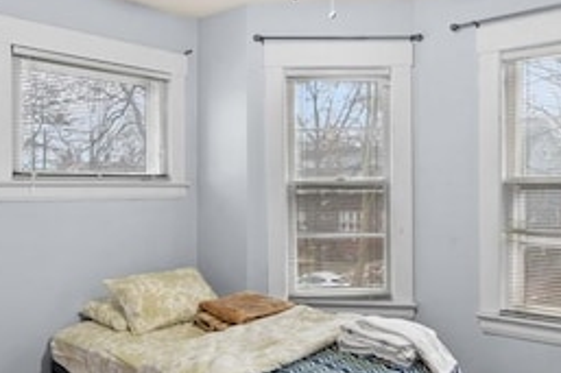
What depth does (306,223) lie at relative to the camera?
3577mm

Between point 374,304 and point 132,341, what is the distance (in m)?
1.52

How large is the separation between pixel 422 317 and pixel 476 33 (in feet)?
5.89

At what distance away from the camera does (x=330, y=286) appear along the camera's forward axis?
3530 millimetres

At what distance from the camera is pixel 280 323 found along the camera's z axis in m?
2.84

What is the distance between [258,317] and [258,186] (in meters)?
0.95

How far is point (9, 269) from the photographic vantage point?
9.88 feet

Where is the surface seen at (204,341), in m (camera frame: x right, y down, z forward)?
(-0.36, 0.75, 2.61)

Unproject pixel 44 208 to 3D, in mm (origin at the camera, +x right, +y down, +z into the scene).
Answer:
(-1366, 126, 3164)

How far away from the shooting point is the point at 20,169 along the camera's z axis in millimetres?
3103

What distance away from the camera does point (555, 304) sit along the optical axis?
2.94 metres

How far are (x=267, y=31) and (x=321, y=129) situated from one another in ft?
2.45

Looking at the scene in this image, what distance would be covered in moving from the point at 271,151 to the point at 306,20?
35.2 inches

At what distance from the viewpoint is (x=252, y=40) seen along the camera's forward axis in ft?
11.6

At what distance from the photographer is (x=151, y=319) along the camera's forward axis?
2979mm

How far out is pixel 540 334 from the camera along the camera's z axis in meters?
2.93

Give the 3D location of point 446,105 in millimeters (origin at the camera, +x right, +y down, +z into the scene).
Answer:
(1040, -503, 3276)
